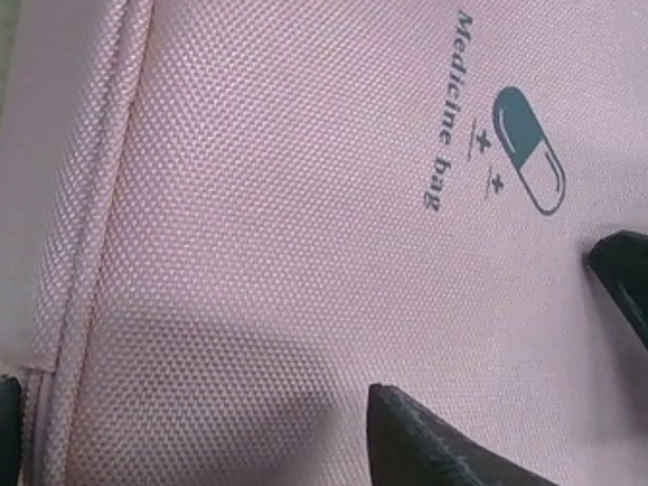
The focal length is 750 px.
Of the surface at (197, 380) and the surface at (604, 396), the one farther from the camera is the surface at (604, 396).
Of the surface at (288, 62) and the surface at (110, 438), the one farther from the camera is the surface at (288, 62).
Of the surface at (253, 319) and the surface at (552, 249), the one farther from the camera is the surface at (552, 249).
